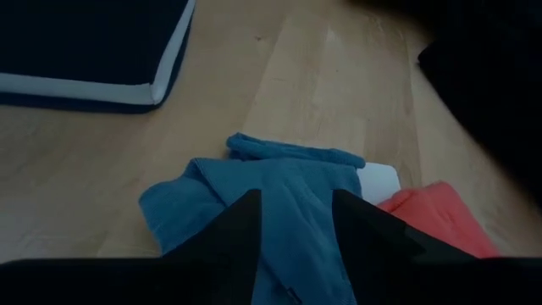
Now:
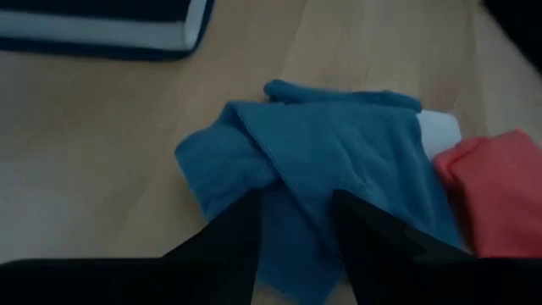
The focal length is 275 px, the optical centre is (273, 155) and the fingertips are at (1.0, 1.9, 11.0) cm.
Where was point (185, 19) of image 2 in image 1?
[153, 81]
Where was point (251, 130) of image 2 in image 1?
[211, 181]
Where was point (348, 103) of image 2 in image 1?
[297, 160]
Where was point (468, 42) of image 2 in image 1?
[407, 102]
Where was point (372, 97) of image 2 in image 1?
[319, 153]
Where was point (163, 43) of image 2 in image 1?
[133, 100]
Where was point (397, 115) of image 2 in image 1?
[339, 171]
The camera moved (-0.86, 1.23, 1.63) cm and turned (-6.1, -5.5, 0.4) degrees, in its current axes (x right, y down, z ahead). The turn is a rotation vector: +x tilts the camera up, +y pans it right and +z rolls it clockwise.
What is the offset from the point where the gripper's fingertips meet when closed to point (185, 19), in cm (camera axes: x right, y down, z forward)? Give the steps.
In image 1: (153, 81)
Lens distortion: small
Corrected for the turn = (153, 81) rotated by (6.1, 5.5, -0.4) degrees = (179, 53)
Disparity in y = 53 − 19 = 34 px
Pixels from centre = 53 − 155 = -102 px
Depth = (focal length × move down − pixels from centre × move ahead) ÷ disparity = (275 × 1.23 − (-102) × 1.63) ÷ 34 = (338.25 − (-166.26)) ÷ 34 = 504.51 ÷ 34 = 14.8 cm
Right of the camera = (x − centre x) × depth ÷ focal length = (185 − 273) × 14.8 ÷ 275 = -4.7 cm
Down from the camera = (y − centre y) × depth ÷ focal length = (19 − 155) × 14.8 ÷ 275 = -7.3 cm
Offset = (right, down, depth) − fingertips = (-4.7, -7.3, 14.8) − (1.0, 1.9, 11.0) = (-5.7, -9.2, 3.8) cm
Between the fingers? no
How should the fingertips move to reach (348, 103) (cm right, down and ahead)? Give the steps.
In image 1: (297, 160)
Lens distortion: small
Corrected for the turn = (297, 160) rotated by (6.1, 5.5, -0.4) degrees = (324, 130)
Disparity in y = 130 − 103 = 27 px
Pixels from centre = 130 − 155 = -25 px
Depth = (focal length × move down − pixels from centre × move ahead) ÷ disparity = (275 × 1.23 − (-25) × 1.63) ÷ 27 = (338.25 − (-40.75)) ÷ 27 = 379 ÷ 27 = 14.0 cm
Right of the camera = (x − centre x) × depth ÷ focal length = (348 − 273) × 14.0 ÷ 275 = 3.8 cm
Down from the camera = (y − centre y) × depth ÷ focal length = (103 − 155) × 14.0 ÷ 275 = -2.6 cm
Offset = (right, down, depth) − fingertips = (3.8, -2.6, 14.0) − (1.0, 1.9, 11.0) = (2.8, -4.5, 3.0) cm
Between the fingers? no
